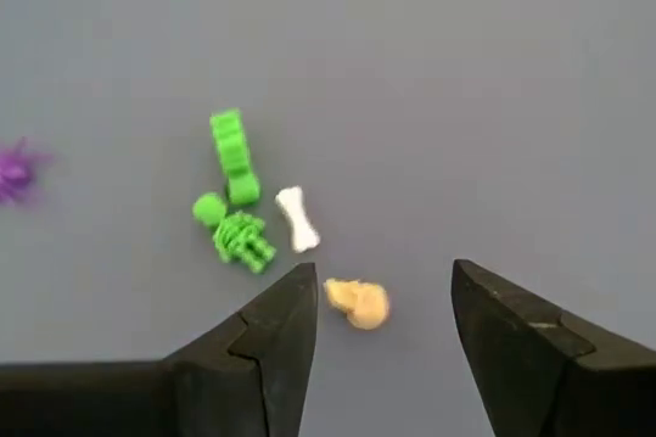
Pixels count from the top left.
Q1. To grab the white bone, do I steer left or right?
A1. Should be left.

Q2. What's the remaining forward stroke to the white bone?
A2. The white bone: 1.7 inches.

